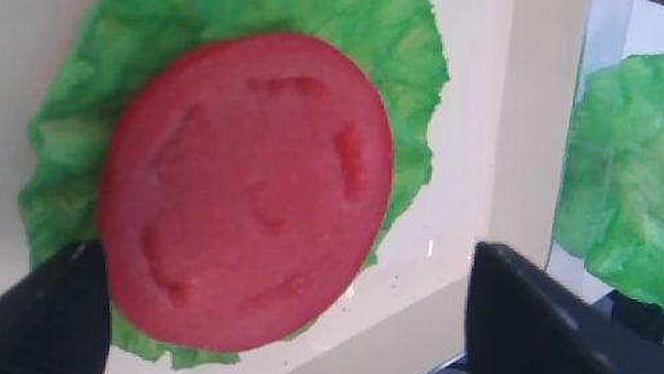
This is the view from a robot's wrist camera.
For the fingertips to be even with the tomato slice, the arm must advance 3.5 centimeters.
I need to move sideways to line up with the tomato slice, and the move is 0.9 centimeters left.
